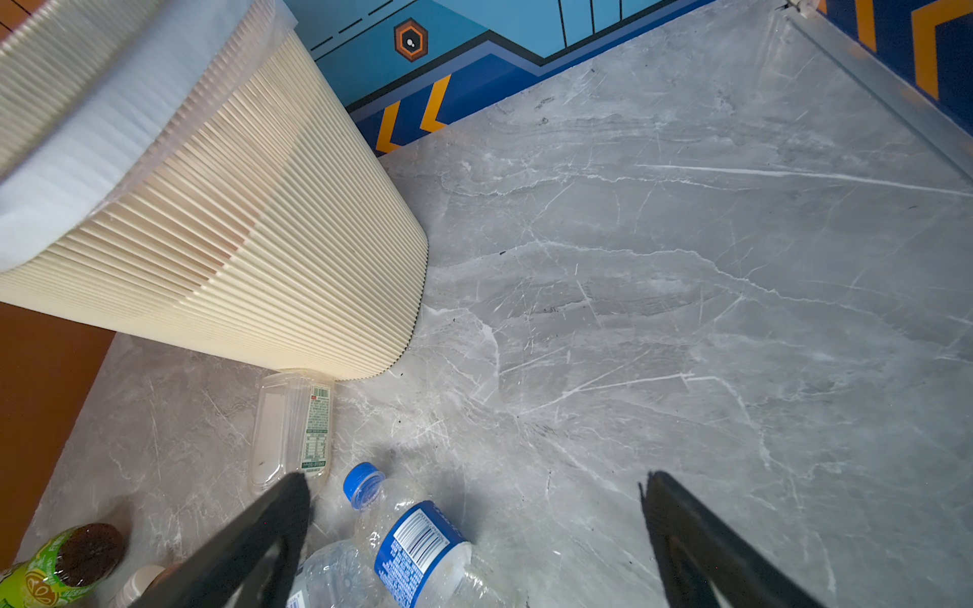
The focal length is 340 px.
The separation between the fingertips and the blue-capped bottle measures 17.9 centimeters.
